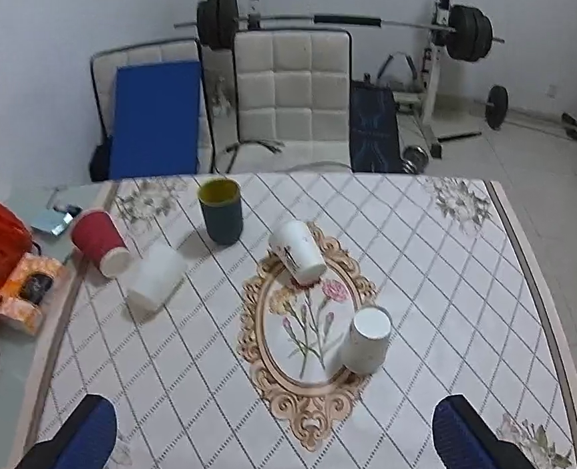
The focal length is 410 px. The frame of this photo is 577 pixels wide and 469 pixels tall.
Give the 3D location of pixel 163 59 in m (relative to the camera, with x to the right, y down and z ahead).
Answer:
(-0.424, -0.619, 1.287)

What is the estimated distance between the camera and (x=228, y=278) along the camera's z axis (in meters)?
0.684

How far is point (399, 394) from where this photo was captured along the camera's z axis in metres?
0.534

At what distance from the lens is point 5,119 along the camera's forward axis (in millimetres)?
851

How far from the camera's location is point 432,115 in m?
2.544

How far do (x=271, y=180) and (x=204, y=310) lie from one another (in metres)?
0.341

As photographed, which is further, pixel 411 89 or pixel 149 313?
pixel 411 89

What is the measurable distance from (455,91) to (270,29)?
174.7cm

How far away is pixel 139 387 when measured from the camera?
54.1cm

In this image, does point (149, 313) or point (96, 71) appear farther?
point (96, 71)

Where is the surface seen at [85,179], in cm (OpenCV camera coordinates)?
(-71.8, -21.0, 131.7)

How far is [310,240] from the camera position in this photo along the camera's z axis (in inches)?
26.31

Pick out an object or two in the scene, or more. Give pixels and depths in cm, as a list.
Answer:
- barbell rack (443,47): 207.7 cm
- dark green cup (221,210): 67.5 cm
- red cup (99,241): 66.3 cm
- table (437,294): 65.4 cm
- white paper cup (366,339): 50.8 cm

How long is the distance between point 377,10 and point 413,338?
2181 millimetres

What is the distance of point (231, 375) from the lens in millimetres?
560

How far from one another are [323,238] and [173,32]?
203.0cm

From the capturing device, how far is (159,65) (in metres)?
1.271

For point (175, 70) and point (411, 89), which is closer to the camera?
point (175, 70)
